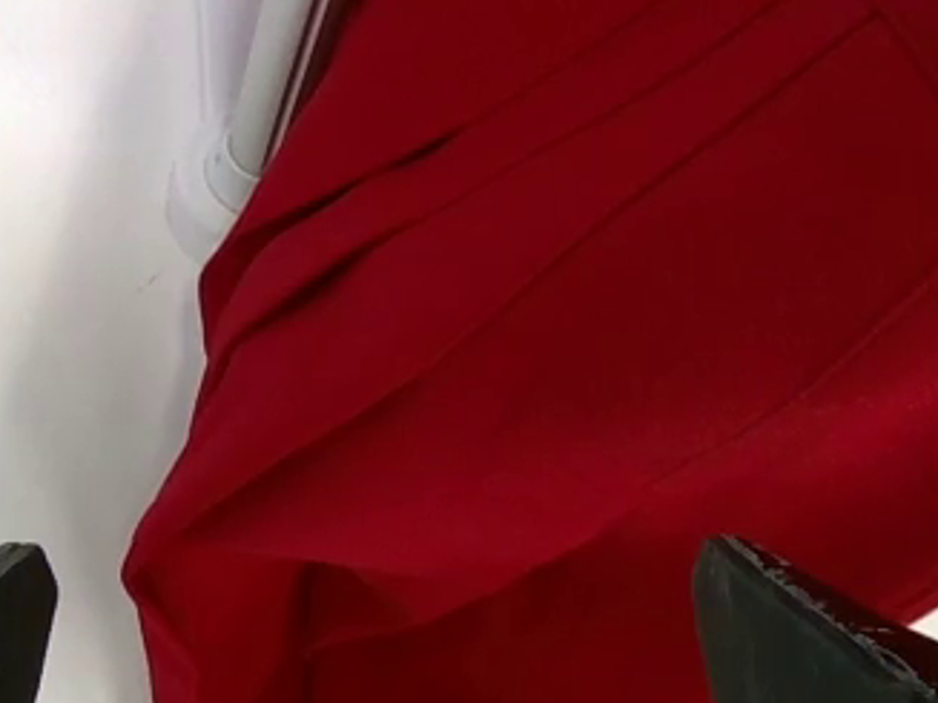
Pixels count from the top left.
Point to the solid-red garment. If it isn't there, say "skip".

(661, 256)

